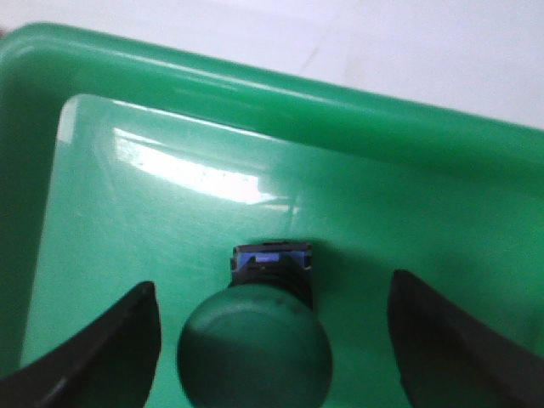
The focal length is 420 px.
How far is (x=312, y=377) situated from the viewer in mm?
99

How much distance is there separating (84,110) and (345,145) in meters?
0.111

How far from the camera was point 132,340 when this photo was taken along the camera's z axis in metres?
0.094

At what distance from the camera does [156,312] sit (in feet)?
0.358

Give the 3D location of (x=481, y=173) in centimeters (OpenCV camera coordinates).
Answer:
(8.0, -0.8, 15.9)

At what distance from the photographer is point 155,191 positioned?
0.590 feet

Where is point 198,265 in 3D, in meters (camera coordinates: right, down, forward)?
(-0.031, 0.031, 0.181)

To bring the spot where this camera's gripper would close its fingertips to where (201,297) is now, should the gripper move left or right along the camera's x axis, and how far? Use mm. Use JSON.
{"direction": "left", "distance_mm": 33}

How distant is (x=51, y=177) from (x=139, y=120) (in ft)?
0.153

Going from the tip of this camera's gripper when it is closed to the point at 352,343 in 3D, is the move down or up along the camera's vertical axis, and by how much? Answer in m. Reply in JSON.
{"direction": "down", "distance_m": 0.031}

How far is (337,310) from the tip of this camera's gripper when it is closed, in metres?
0.067

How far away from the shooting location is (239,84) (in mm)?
147

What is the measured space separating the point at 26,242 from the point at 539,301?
21.2 cm

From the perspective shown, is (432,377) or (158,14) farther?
(158,14)

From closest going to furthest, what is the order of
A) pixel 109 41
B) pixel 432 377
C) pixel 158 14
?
pixel 432 377 → pixel 109 41 → pixel 158 14

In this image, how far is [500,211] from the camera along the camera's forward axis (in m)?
0.168

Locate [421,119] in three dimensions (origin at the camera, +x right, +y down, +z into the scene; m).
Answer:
(0.051, -0.025, 0.142)

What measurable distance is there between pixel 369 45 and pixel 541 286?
11.8 centimetres

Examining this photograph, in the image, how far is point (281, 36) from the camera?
0.558 ft

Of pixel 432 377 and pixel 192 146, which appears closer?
pixel 432 377

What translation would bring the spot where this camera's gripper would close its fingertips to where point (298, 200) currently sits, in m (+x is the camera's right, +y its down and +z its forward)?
(0.009, -0.029, 0.058)

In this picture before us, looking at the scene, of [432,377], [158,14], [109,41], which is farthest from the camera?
[158,14]

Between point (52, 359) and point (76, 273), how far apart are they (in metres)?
0.117

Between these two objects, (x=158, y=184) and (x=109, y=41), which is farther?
(x=158, y=184)

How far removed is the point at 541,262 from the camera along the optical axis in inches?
6.60

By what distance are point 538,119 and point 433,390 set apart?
0.123m

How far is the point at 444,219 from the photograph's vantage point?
0.170 metres
